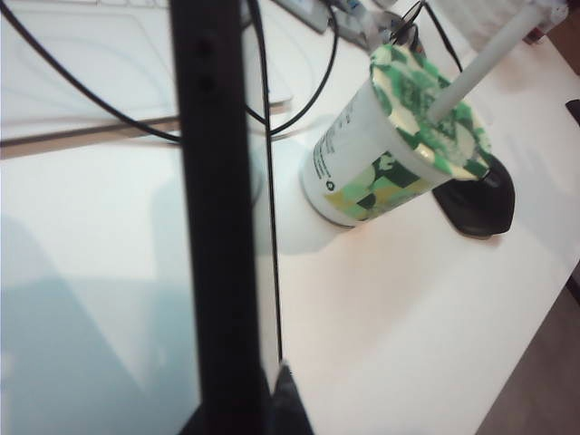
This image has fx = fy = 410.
estimated depth of the spot at (x=337, y=224) (metres):
0.28
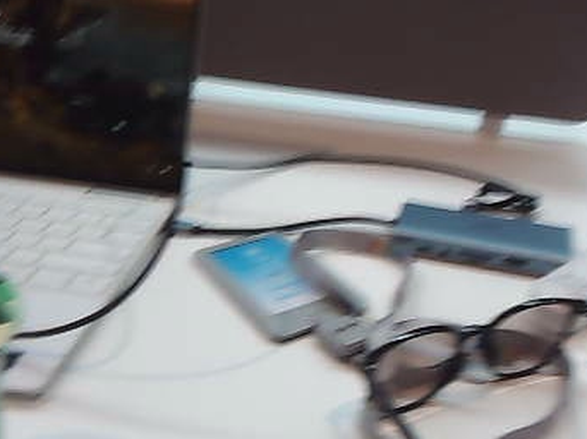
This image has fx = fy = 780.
estimated depth of the spot at (x=208, y=234) (metres):
0.53
